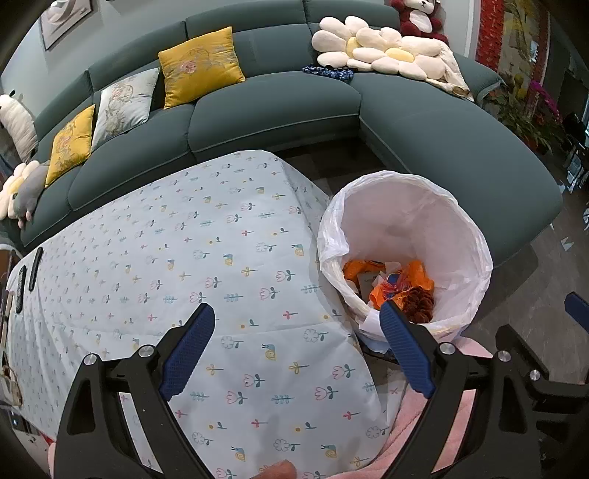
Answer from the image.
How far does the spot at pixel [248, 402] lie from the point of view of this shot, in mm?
195 millimetres
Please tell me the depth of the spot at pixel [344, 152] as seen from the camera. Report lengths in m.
1.12 metres
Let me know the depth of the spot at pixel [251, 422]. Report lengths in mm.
181 millimetres
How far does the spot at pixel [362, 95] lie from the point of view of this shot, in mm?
764 millimetres
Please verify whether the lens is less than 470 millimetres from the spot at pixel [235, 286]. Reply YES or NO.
YES
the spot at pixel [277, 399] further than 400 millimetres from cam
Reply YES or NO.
NO
